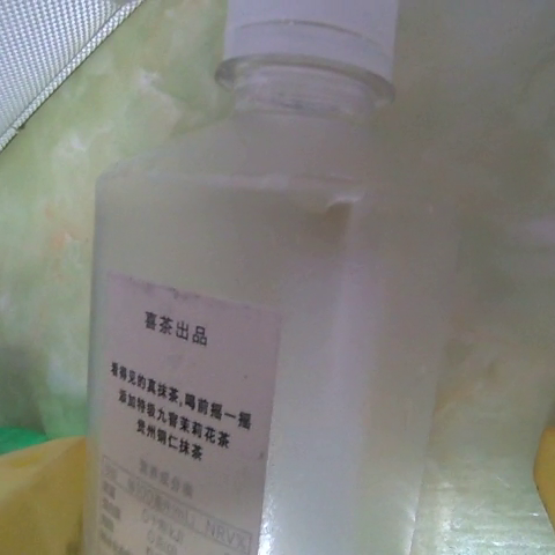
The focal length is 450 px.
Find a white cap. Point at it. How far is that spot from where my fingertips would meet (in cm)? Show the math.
Where the fingertips would meet: at (319, 454), depth ≈ 9.3 cm
White cap: at (339, 31), depth ≈ 6.9 cm
Ahead = object depth − fingertip depth = 6.9 − 9.3 = -2.4 cm
Right of the fingertips ≈ 0.3 cm
Down from the fingertips ≈ -7.5 cm
Distance = √(ahead² + right² + down²) = √((-2.4)² + 0.3² + (-7.5)²) = 7.9 cm
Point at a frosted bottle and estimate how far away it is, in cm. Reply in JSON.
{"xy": [273, 272], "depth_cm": 5.6}
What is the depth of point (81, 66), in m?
0.157
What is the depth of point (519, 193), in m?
0.093
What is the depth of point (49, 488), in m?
0.077
